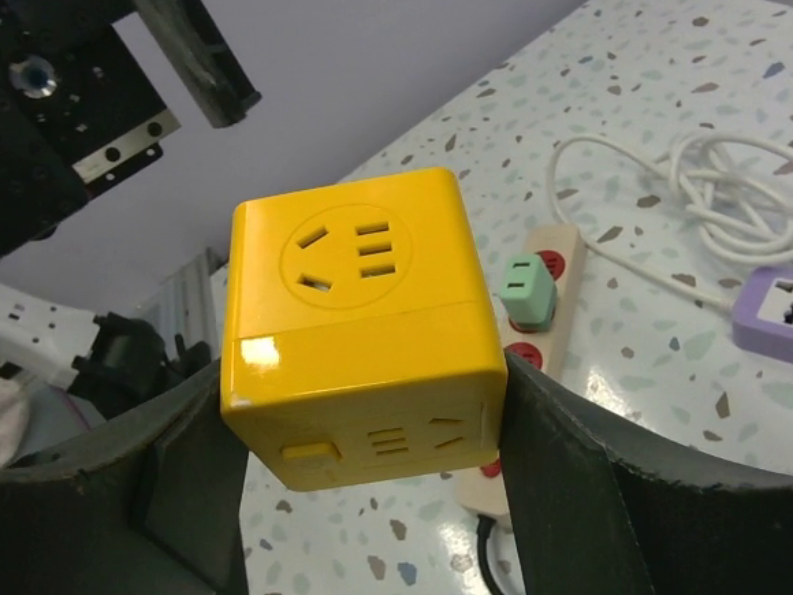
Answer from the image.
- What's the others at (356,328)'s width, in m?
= 0.055
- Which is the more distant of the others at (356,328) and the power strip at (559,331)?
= power strip
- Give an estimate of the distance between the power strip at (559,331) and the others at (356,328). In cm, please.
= 33.8
